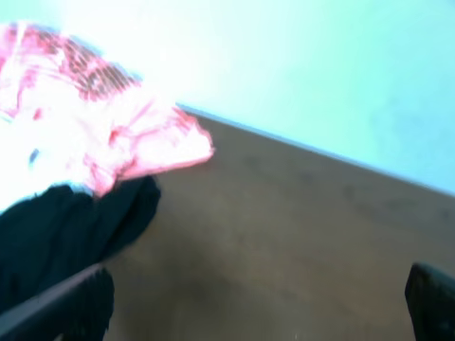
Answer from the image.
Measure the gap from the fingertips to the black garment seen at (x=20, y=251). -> About 12.1 in straight-line.
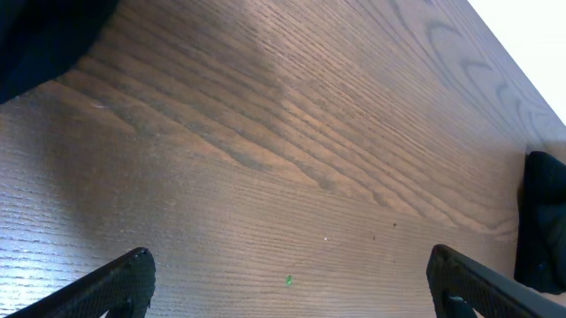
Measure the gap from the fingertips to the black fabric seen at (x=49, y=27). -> About 6.4 in straight-line.
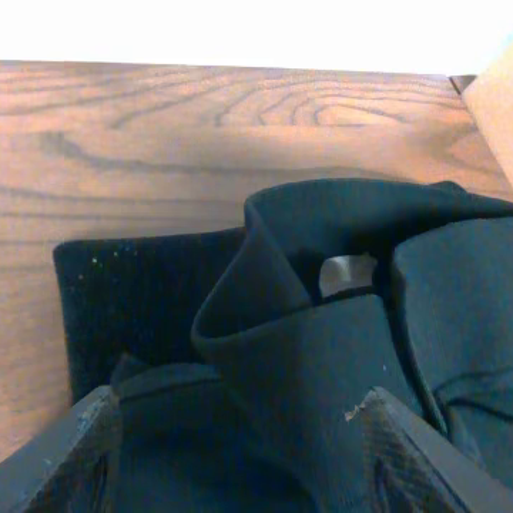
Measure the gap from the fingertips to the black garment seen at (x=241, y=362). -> About 1.5 in straight-line.
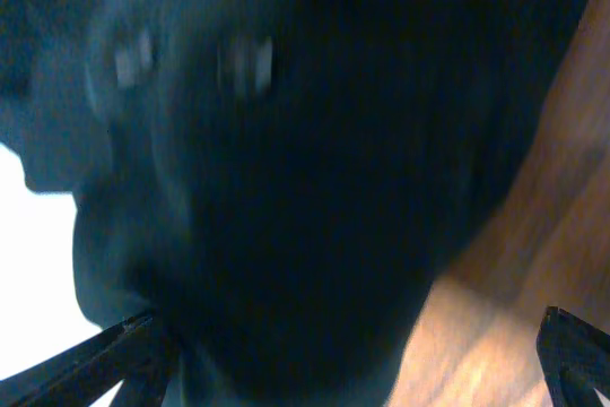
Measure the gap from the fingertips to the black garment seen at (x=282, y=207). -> About 1.7 in straight-line.
